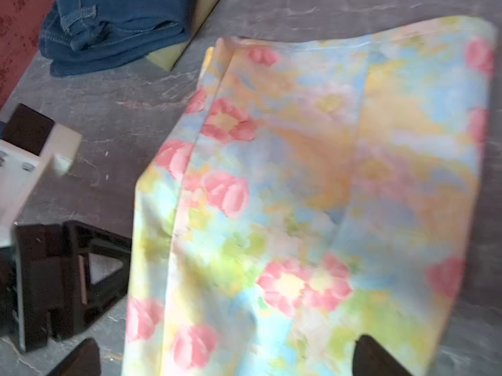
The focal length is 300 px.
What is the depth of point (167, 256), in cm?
20.1
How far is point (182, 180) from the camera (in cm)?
20.2
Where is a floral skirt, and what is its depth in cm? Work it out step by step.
Pixel: (307, 186)
Edge pixels: (134, 222), (465, 251)
Size in the image = √((465 − 134)² + (251 − 222)²) = 332 px
Physical size ≈ 21.9 cm
Depth = focal length × physical size ÷ size in the image = 300 × 21.9 ÷ 332 = 19.8 cm
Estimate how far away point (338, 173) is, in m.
0.22
